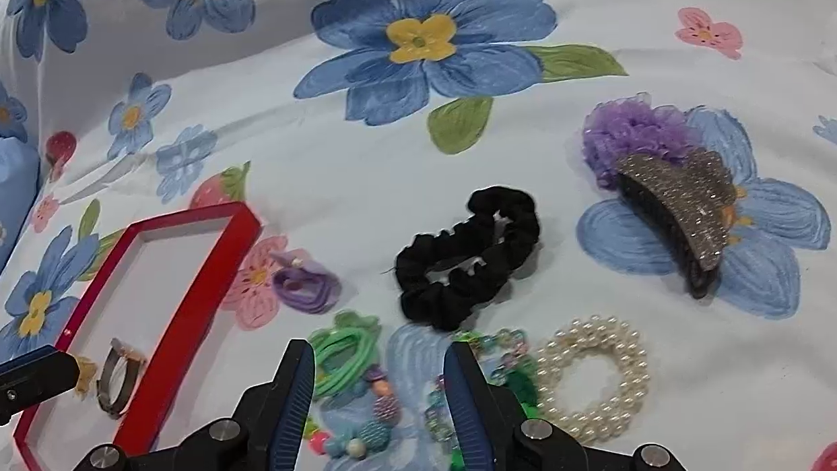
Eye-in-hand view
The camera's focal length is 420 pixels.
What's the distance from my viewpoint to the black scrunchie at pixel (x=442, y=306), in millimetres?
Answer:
About 211 millimetres.
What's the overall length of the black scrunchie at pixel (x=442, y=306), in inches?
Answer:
Best guess, 3.7 inches.
